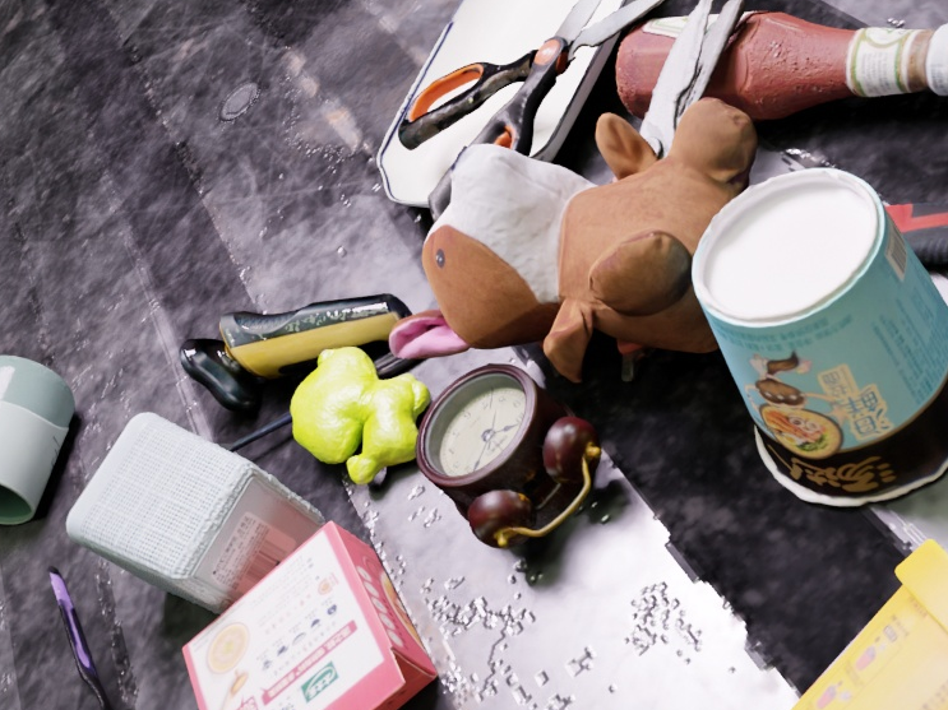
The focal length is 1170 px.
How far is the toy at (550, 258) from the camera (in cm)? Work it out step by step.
Edges: (390, 336), (714, 336)
True size ≈ 16.2 cm
Apparent size = 714 - 390 = 324 px
Distance from the camera = focal length * true size / apparent size = 1170 * 16.2 / 324 = 58.5 cm
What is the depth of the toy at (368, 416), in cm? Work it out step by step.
Edges: (292, 396), (414, 459)
True size ≈ 8.3 cm
Apparent size = sqrt((414 - 292)^2 + (459 - 396)^2) = 137 px
Distance from the camera = focal length * true size / apparent size = 1170 * 8.3 / 137 = 70.9 cm
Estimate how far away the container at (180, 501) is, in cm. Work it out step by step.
Edges: (100, 463), (279, 563)
True size ≈ 12.1 cm
Apparent size = sqrt((279 - 100)^2 + (563 - 463)^2) = 205 px
Distance from the camera = focal length * true size / apparent size = 1170 * 12.1 / 205 = 69.1 cm
